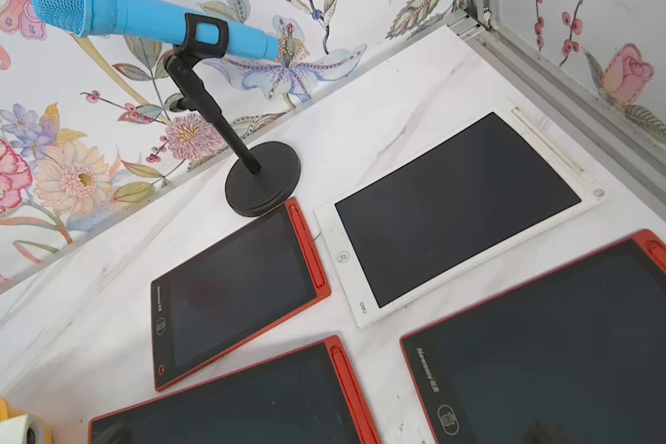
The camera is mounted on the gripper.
If this photo were flipped upside down, would the writing tablet at <226, 295> appear below the white-framed tablet at <491, 185>?
[1] no
[2] yes
-> [1]
If I'm facing the camera, should I look to my right or left of the writing tablet at <226, 295> to find the white-framed tablet at <491, 185>?
[1] right
[2] left
-> [2]
If the image is read out row by row starting from the top, is the writing tablet at <226, 295> reached after the white-framed tablet at <491, 185>?
[1] no
[2] yes
-> [2]
If I put my fingers on the left side of the writing tablet at <226, 295>, from the camera's view, are they between the writing tablet at <226, 295> and the white-framed tablet at <491, 185>?
[1] yes
[2] no
-> [2]
